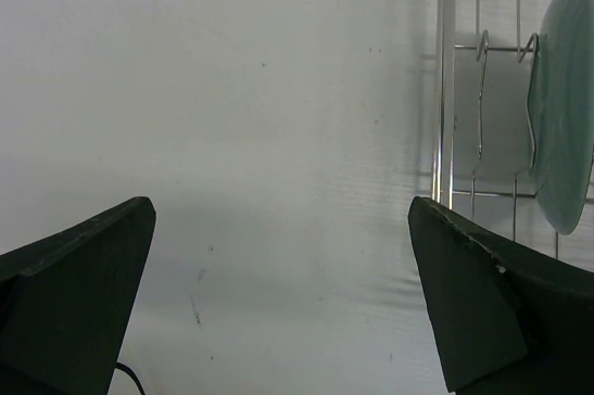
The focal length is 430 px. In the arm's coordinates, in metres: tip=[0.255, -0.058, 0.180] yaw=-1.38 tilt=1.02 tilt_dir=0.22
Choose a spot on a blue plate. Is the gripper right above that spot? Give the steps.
Blue plate: at (564, 94)
Where the gripper would land: (300, 212)
Offset right in the image ≈ 0.128 m
Offset up in the image ≈ 0.052 m
Image right, in the arm's axes = (cos(yaw), sin(yaw)) = (cos(-1.38), sin(-1.38)) = (0.190, -0.982)
Image up, in the arm's axes = (-sin(yaw), cos(yaw)) = (0.982, 0.190)
Move = offset right × image right + offset up × image up = 0.128 × (0.190, -0.982) + 0.052 × (0.982, 0.190) = (0.075, -0.116) m
Target = tip + move = (0.255, -0.058) + (0.075, -0.116) = (0.330, -0.174) m
Distance to move = √(0.075² + (-0.116)²) = 0.138 m
Lined up (within 0.02 m)? 0.138 ≥ 0.02, so no
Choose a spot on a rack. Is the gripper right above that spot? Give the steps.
Rack: at (445, 187)
Where the gripper would land: (300, 212)
Offset right in the image ≈ 0.111 m
Offset up in the image ≈ 0.018 m
Image right, in the arm's axes = (cos(yaw), sin(yaw)) = (cos(-1.38), sin(-1.38)) = (0.190, -0.982)
Image up, in the arm's axes = (-sin(yaw), cos(yaw)) = (0.982, 0.190)
Move = offset right × image right + offset up × image up = 0.111 × (0.190, -0.982) + 0.018 × (0.982, 0.190) = (0.039, -0.106) m
Target = tip + move = (0.255, -0.058) + (0.039, -0.106) = (0.294, -0.164) m
Distance to move = √(0.039² + (-0.106)²) = 0.113 m
Lined up (within 0.02 m)? 0.113 ≥ 0.02, so no
